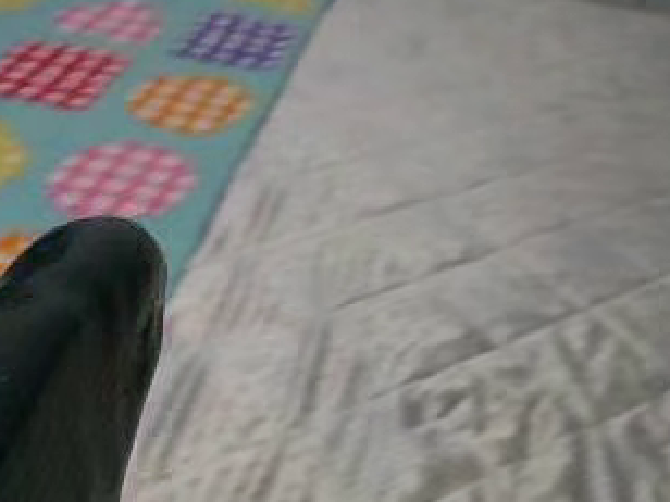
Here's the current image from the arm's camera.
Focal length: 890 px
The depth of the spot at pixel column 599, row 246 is 0.761 meters.
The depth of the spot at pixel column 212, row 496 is 0.520 meters.
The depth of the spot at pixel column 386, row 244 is 0.735 meters.
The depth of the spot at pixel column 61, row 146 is 0.808 meters.
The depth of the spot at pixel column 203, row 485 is 0.525 meters.
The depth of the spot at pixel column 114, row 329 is 0.085 meters.
